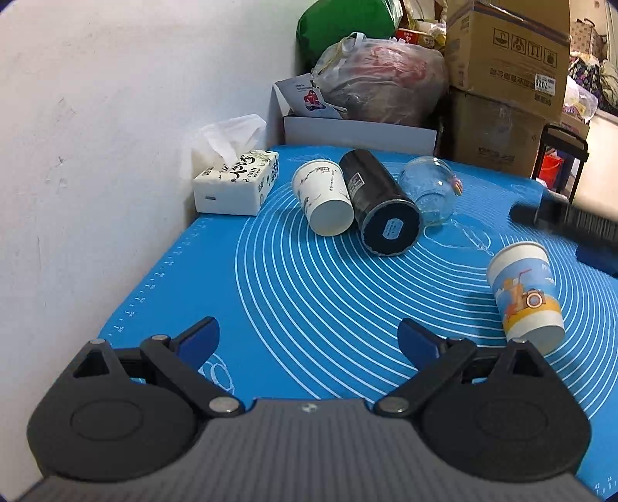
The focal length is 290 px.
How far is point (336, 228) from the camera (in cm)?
32.2
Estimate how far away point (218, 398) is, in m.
0.062
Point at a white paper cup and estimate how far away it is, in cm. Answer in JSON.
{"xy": [318, 185], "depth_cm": 31.7}
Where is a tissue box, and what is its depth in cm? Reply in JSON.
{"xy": [239, 189], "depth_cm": 34.7}
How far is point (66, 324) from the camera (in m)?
0.180
